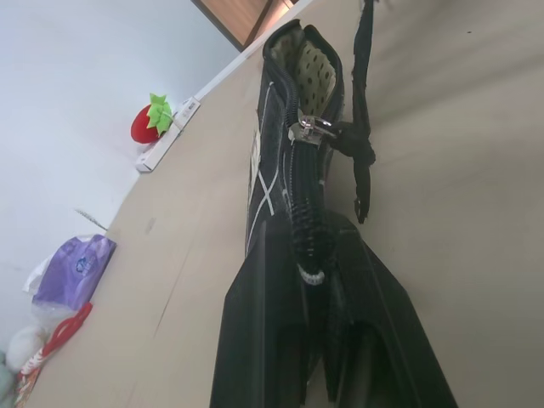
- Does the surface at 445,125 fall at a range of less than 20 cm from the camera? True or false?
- true
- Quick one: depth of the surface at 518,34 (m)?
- ~0.159 m
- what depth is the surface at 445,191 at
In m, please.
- ~0.139 m
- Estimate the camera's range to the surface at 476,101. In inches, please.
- ~6.1 in
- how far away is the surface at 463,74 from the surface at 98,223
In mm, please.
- ~654 mm
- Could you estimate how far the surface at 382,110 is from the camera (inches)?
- ~8.1 in
